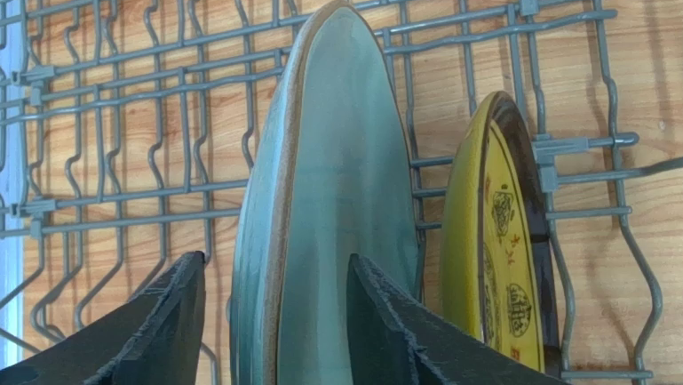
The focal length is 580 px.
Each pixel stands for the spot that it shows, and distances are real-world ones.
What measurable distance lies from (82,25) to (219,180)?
145mm

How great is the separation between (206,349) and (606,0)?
0.262 metres

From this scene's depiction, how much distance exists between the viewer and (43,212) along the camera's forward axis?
344mm

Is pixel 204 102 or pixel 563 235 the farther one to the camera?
pixel 204 102

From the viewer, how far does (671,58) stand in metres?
0.273

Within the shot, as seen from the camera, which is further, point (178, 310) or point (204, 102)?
point (204, 102)

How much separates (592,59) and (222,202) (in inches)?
7.79

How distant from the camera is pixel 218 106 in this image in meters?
0.325

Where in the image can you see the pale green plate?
[329,205]

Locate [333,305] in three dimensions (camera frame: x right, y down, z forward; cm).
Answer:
(-0.2, 2.8, 14.4)

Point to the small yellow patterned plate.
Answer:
[496, 247]

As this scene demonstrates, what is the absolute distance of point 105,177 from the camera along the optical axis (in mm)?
336

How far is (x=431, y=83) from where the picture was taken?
29.6 cm

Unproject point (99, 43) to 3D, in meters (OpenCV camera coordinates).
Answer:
(-0.151, -0.093, 0.344)

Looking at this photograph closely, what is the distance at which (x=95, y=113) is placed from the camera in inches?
13.63

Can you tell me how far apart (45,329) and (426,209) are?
0.240 m

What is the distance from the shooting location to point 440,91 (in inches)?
11.60

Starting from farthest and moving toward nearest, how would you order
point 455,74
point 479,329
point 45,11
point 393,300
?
point 45,11, point 455,74, point 479,329, point 393,300

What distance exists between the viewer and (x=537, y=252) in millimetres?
273
